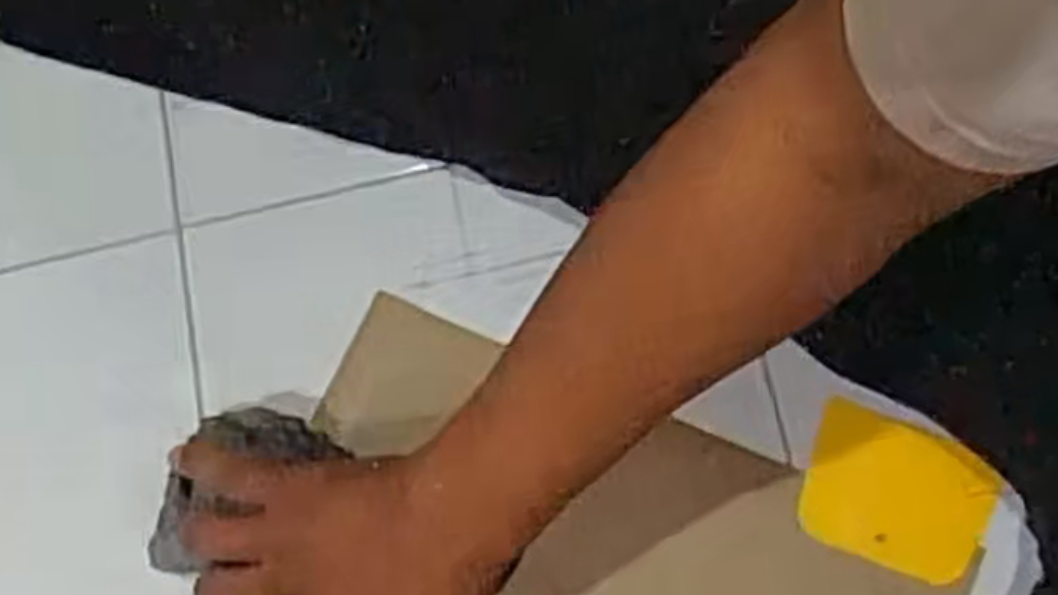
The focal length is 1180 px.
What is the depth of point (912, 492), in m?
0.596
